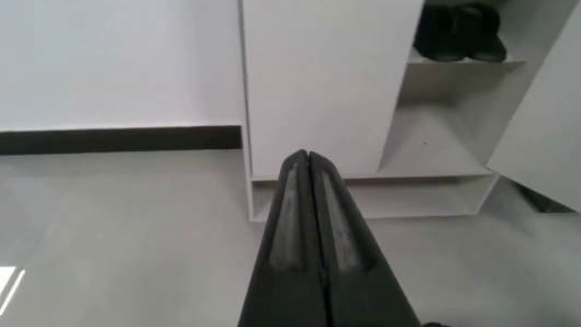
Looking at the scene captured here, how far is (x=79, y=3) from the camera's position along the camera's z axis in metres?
0.718

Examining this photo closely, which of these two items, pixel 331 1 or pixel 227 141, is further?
pixel 227 141

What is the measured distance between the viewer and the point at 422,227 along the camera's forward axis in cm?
79.8

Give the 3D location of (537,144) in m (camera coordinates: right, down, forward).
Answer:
(0.450, -0.034, 0.672)

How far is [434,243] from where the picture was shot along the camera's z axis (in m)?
0.768

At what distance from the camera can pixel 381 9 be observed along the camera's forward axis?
0.530 metres

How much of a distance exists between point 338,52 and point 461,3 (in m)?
0.351

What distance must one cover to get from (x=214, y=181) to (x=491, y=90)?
2.053 ft

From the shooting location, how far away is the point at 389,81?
0.603 meters

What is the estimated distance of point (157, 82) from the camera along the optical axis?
2.759ft

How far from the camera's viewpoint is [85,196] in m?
0.806

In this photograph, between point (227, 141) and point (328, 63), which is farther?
point (227, 141)

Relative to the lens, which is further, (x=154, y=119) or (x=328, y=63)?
(x=154, y=119)

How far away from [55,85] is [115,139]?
0.588 feet

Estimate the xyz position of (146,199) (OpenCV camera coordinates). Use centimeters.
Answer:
(-33.0, 8.2, 81.0)

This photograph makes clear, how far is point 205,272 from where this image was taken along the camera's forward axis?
69.0 cm

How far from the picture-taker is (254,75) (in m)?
0.573

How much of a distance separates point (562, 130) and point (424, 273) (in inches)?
13.95

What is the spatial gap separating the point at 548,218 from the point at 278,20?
2.481 ft

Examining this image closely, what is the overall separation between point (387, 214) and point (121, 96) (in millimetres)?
678

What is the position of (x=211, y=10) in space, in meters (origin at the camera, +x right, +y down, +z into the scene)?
(-0.165, -0.316, 0.753)
